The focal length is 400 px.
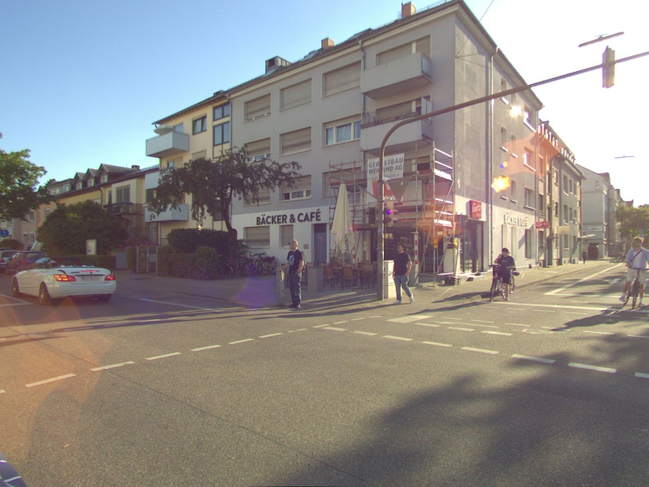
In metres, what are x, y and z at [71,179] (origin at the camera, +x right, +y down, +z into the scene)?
(-32.28, -7.84, 49.79)

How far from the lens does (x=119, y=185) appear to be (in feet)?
125

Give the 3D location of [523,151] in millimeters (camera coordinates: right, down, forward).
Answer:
(13485, -6053, 28344)

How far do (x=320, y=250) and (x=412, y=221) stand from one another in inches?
300

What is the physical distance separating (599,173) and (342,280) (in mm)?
75571

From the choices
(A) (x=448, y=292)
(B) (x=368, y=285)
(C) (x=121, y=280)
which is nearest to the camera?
(C) (x=121, y=280)

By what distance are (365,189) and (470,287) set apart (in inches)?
270

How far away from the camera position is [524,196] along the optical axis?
2832 centimetres

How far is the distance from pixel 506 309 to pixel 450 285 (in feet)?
17.3

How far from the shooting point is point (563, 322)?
886 centimetres

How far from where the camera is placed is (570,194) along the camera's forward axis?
43.8 metres

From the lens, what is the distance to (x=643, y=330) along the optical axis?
7729 millimetres

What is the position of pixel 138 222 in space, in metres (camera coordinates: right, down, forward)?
(-17.08, -1.88, 36.13)

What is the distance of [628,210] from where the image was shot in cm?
7426

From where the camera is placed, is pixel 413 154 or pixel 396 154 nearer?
pixel 396 154

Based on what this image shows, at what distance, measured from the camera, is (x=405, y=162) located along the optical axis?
680 inches

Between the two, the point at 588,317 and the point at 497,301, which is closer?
the point at 588,317

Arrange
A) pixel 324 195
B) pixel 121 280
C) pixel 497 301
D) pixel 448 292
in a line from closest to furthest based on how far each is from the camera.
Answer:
1. pixel 121 280
2. pixel 497 301
3. pixel 448 292
4. pixel 324 195

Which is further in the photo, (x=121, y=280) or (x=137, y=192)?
(x=137, y=192)

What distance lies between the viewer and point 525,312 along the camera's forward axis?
33.7 feet

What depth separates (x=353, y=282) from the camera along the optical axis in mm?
14479

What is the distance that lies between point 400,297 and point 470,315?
8.99 feet

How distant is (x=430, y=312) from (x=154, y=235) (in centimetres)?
3031
